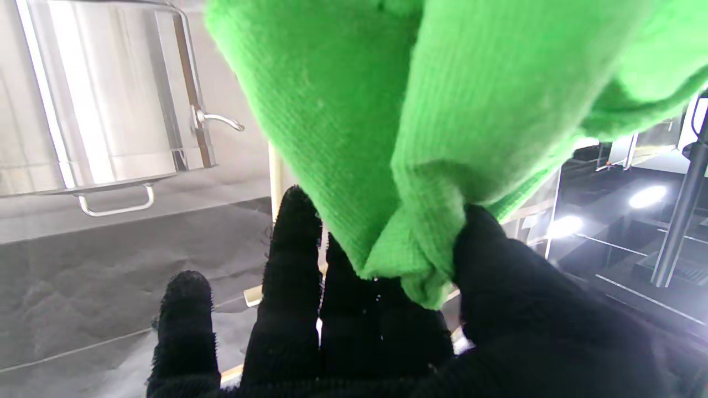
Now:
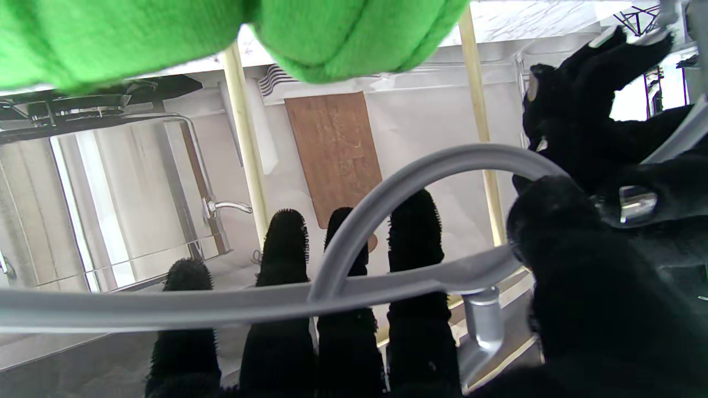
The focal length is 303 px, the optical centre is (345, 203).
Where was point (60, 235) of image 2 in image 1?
[29, 117]
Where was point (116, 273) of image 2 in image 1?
[93, 169]
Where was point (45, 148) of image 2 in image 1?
[10, 12]
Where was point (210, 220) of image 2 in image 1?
[197, 130]
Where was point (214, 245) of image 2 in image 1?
[200, 157]
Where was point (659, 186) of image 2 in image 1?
moved
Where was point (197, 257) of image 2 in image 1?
[180, 166]
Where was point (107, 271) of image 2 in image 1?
[83, 165]
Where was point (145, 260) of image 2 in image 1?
[125, 160]
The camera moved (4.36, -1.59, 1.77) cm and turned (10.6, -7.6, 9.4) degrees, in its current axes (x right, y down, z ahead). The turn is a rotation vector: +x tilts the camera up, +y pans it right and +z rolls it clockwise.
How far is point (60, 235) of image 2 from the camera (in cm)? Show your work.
Same point in image 1: (29, 117)
Lens distortion: too large to triangulate
Estimated depth ≈ 41.1 cm
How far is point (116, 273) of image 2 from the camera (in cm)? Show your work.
Same point in image 1: (93, 169)
Lens distortion: small
With the camera's turn undone = (93, 169) rotated by (-10.6, 7.6, -9.4) degrees = (155, 261)
Parallax in x = 155 − 116 = 39 px
Pixels from centre = 155 − 345 = -190 px
Depth = (focal length × move right − pixels from centre × move ahead) / parallax = (303 × 4.36 − (-190) × 1.77) / 39 = (1321.08 − (-336.3)) / 39 = 1657.38 / 39 = 42.5 cm
